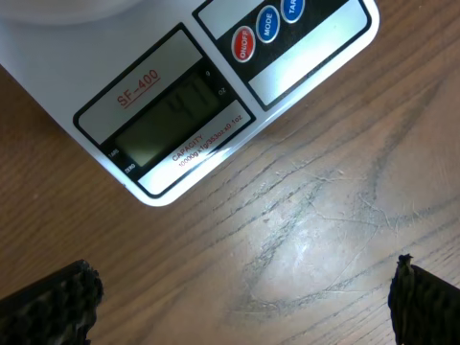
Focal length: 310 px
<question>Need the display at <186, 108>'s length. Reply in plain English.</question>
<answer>Roughly 52 millimetres.</answer>
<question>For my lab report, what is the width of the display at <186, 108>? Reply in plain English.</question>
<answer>Just about 22 millimetres.</answer>
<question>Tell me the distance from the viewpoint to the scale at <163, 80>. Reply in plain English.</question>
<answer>Roughly 143 millimetres.</answer>
